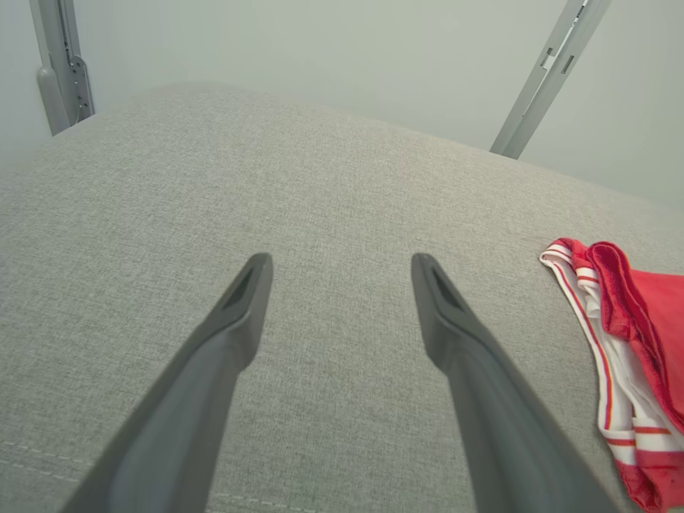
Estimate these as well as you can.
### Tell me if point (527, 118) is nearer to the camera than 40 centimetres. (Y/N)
N

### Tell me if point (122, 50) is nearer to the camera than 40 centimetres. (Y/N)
N

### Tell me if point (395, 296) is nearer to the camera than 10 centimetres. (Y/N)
N

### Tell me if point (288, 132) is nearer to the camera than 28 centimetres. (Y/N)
N

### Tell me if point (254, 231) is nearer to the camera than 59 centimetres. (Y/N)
Y

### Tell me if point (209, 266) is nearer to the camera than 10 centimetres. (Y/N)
N

